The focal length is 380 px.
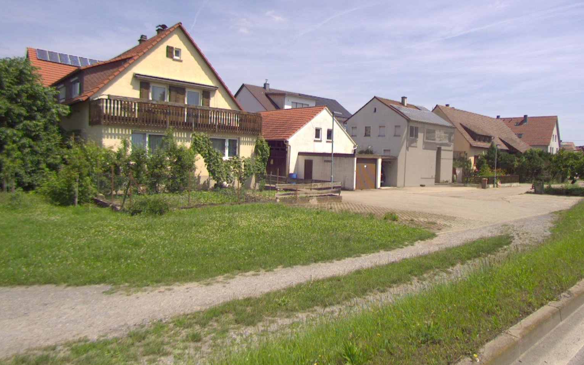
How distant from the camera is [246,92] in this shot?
47.0 meters

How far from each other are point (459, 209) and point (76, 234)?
46.2ft

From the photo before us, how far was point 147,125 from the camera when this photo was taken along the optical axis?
62.5 ft

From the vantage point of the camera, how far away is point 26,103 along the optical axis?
18442mm

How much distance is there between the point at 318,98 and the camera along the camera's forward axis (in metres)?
47.8

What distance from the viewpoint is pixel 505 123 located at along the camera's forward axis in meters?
69.4

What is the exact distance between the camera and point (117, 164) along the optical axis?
55.2 feet

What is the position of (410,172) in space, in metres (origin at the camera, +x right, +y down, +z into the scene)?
(13.36, -1.09, 42.20)

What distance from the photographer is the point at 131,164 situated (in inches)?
686

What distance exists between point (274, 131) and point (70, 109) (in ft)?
52.8

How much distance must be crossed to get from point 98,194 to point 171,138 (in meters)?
4.92

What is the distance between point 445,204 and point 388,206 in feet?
11.2

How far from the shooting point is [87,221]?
414 inches

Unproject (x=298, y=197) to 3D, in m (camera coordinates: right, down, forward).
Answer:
(0.32, 0.61, 16.81)

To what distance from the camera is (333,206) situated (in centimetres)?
1590

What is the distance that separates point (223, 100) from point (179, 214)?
537 inches

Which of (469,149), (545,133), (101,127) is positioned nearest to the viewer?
(101,127)

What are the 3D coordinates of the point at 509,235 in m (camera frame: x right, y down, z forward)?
(5.88, 1.37, 10.09)

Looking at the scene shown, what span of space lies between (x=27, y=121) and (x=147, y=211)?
403 inches

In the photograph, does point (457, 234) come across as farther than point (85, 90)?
No

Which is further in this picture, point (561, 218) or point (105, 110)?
point (105, 110)

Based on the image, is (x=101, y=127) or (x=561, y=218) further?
(x=101, y=127)

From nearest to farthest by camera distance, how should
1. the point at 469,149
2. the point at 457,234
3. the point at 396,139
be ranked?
the point at 457,234
the point at 396,139
the point at 469,149
